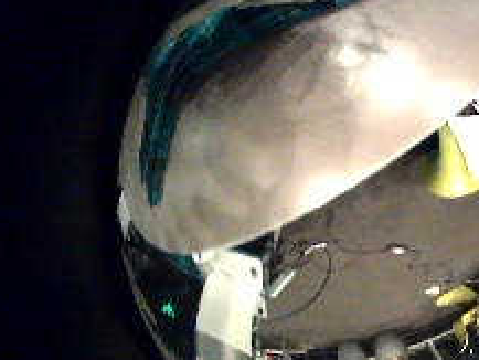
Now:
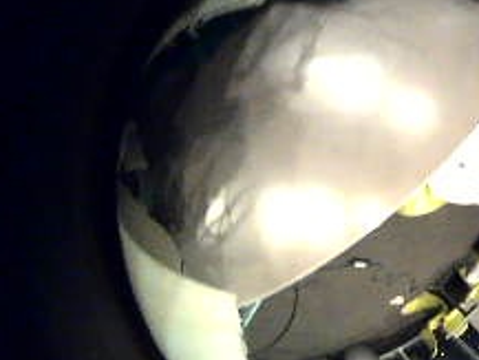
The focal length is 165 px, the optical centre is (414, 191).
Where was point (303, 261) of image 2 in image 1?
[321, 187]
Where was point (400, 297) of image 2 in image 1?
[436, 287]
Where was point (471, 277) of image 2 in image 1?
out of view
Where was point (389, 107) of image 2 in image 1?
[405, 37]
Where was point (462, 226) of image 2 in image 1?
out of view
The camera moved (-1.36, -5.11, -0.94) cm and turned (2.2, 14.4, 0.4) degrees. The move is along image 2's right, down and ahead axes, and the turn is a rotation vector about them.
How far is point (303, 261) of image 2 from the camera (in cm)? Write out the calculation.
Same point in image 1: (321, 187)
Lens distortion: too large to triangulate
Estimated depth ≈ 10.4 cm
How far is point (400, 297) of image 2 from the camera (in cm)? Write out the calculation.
Same point in image 1: (436, 287)
Lens distortion: too large to triangulate
Estimated depth ≈ 186.4 cm
